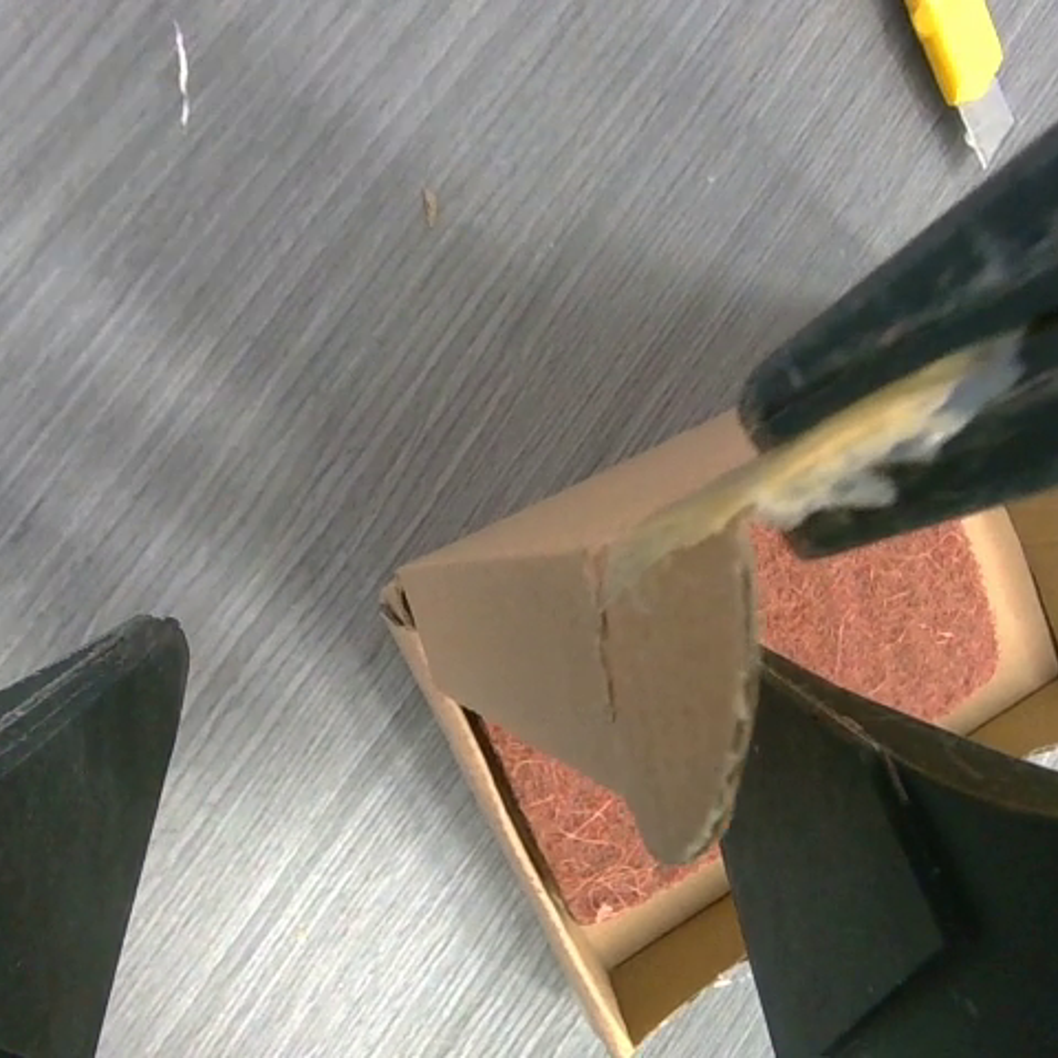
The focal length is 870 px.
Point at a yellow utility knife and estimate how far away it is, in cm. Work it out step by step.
Location: (957, 31)
Edge pixels: (939, 87), (1002, 61)
Size in the image = √((1002 − 939)² + (87 − 61)²) = 68 px
Actual size ≈ 2.1 cm
Distance = focal length × actual size ÷ size in the image = 870 × 2.1 ÷ 68 = 26.9 cm
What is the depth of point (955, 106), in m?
0.27
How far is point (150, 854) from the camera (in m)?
0.22
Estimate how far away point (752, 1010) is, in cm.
27.1
